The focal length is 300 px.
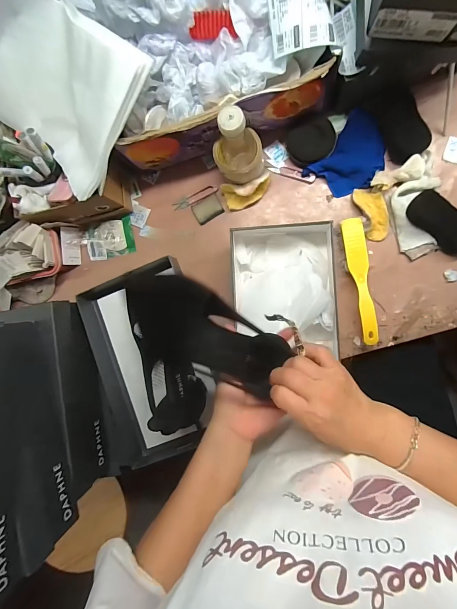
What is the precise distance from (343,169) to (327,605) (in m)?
0.583

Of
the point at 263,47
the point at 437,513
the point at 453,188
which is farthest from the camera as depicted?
the point at 453,188

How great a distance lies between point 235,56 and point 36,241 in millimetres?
494

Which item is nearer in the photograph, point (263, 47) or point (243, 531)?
point (243, 531)

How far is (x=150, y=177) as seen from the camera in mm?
644

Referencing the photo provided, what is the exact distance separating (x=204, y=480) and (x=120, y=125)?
51.1cm

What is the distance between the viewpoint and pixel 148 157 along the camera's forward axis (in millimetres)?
573

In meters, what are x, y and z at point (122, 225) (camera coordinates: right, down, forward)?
(-0.227, -0.175, 0.654)

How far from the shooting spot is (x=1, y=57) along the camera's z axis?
0.531 metres

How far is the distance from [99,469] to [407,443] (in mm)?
473

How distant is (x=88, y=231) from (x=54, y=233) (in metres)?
0.066

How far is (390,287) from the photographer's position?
551 mm

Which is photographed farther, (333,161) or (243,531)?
(333,161)

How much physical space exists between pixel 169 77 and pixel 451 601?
0.665m

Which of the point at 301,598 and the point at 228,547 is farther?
the point at 228,547

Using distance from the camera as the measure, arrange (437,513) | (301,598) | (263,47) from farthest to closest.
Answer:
(263,47), (437,513), (301,598)

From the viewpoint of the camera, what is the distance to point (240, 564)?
0.232 metres

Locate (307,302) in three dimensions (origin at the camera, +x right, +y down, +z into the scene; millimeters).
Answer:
(131, -6, 497)

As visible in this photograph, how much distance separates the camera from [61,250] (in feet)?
2.112

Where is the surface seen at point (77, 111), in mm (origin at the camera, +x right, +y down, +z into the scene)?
(-266, -345, 522)

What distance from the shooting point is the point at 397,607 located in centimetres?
19.0

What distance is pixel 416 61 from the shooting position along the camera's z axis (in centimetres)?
43.9

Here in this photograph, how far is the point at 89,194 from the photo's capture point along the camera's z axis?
535 millimetres
